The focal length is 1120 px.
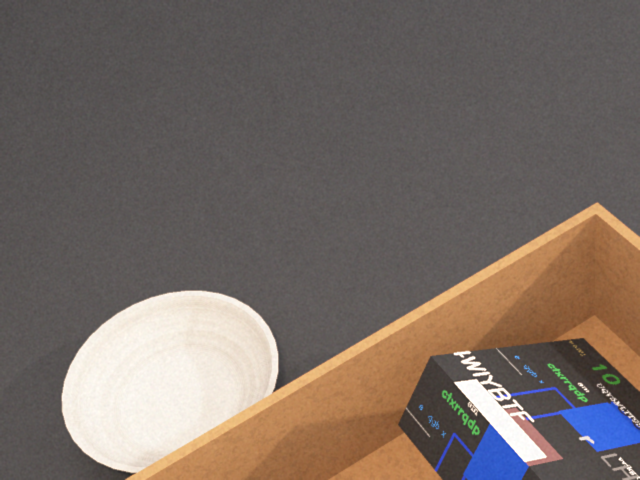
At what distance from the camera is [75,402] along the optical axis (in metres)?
0.545

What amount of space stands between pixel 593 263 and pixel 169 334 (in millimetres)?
216

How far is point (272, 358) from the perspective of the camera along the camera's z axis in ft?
1.763

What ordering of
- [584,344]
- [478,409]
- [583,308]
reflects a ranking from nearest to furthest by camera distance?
[478,409] < [584,344] < [583,308]

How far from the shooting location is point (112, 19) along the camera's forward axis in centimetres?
80.2

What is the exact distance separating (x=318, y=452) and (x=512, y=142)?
241 mm

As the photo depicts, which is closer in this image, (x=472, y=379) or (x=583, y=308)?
(x=472, y=379)

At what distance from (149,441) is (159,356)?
0.051 meters

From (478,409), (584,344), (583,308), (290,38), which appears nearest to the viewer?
(478,409)

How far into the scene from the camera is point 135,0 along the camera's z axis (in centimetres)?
81.4

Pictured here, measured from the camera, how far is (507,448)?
0.415 m

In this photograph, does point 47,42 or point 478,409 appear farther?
point 47,42

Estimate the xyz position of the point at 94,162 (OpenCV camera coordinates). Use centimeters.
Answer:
(-14.1, -4.8, 69.7)

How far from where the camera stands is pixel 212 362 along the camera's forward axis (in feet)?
1.863

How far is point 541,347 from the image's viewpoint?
1.584 ft

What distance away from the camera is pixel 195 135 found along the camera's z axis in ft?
2.291

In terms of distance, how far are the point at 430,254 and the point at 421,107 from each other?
0.396ft

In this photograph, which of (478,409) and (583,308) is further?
(583,308)

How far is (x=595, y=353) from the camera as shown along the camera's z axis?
1.621 ft

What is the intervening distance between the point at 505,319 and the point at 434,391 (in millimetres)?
78

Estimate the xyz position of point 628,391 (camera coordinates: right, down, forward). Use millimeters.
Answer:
(131, 64, 476)

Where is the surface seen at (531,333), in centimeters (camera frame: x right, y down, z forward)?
(10.0, 4.4, 52.8)

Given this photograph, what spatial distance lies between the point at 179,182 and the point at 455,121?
0.169 meters
